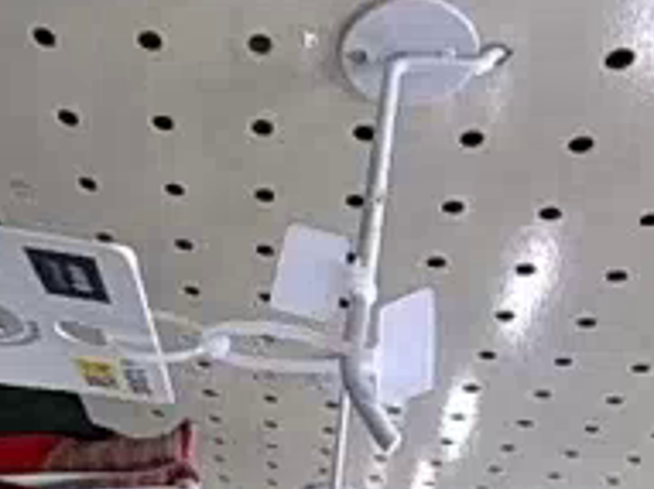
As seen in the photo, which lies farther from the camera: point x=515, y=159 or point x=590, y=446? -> Point x=590, y=446 is the farther one.
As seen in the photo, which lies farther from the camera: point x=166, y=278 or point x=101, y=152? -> Point x=166, y=278 is the farther one.
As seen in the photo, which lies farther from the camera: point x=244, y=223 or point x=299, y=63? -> Point x=244, y=223 is the farther one.
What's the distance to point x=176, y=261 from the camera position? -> It's roughly 10.3 inches from the lens.
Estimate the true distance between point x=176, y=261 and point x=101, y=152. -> I'd say 2.2 inches.
